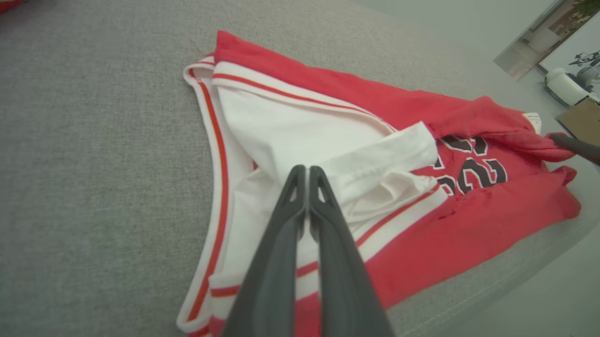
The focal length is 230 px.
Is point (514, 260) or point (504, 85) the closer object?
point (514, 260)

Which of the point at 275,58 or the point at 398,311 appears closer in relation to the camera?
the point at 398,311

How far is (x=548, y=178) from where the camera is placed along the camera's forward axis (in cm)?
23.9

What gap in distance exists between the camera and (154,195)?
0.11 meters

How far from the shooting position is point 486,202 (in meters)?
0.19

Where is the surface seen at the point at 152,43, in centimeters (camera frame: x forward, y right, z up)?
(15.9, -10.5, 8.4)

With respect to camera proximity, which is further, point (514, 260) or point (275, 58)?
point (514, 260)

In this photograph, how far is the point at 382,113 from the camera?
191 millimetres

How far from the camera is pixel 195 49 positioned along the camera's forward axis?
0.17 m

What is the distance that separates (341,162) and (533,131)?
0.961 feet

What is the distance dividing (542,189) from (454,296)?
0.16 m

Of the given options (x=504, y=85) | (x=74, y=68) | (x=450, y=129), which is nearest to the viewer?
(x=74, y=68)

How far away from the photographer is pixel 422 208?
152mm

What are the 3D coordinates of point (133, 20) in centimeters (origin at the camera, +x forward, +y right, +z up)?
(16.6, -12.5, 10.6)

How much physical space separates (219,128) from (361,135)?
9.6cm

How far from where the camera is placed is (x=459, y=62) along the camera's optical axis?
0.38 metres

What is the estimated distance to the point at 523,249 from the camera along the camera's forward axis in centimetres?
21.9

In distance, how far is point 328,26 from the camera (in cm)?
27.1

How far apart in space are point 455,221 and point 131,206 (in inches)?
8.24

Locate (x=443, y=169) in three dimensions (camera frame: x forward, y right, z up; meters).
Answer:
(0.191, 0.121, -0.007)

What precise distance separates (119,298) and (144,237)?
1.01 inches

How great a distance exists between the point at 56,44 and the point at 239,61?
114mm

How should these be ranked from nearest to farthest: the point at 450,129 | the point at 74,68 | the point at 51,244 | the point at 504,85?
the point at 51,244, the point at 74,68, the point at 450,129, the point at 504,85
